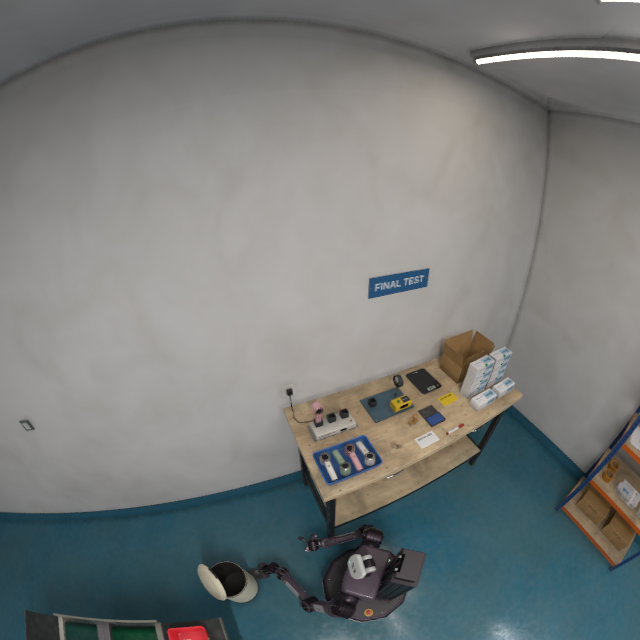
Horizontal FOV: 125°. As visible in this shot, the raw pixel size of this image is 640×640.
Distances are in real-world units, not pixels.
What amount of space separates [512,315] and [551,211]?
101.4 centimetres

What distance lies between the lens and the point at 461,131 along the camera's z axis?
4.191 feet

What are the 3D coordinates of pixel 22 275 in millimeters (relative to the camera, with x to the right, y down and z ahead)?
(-1297, -194, 803)

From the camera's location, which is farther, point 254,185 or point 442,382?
point 442,382

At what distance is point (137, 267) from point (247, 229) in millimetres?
494

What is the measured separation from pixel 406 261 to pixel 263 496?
6.614ft

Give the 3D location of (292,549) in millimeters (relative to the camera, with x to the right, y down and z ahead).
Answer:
(-195, 1626, 1639)

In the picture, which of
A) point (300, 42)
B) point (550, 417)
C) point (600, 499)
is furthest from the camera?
point (550, 417)

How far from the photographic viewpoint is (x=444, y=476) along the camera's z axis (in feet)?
6.86

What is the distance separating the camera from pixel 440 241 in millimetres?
1579

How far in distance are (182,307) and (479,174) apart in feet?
5.90

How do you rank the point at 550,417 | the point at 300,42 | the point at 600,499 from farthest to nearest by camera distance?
the point at 550,417 > the point at 600,499 > the point at 300,42

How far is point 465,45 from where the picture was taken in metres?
0.83

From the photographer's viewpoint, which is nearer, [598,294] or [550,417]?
[598,294]

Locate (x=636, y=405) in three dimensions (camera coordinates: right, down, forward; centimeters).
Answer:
(239.3, 64.6, 122.0)

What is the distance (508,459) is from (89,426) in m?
3.25

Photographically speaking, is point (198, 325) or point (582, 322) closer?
point (198, 325)

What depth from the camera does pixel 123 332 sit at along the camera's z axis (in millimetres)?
1134

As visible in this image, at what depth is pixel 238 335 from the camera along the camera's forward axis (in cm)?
137.8

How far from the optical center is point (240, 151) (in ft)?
3.26

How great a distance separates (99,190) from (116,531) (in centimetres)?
247.3

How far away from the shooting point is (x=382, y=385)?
186.4 centimetres

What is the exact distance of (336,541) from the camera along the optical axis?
145.8cm
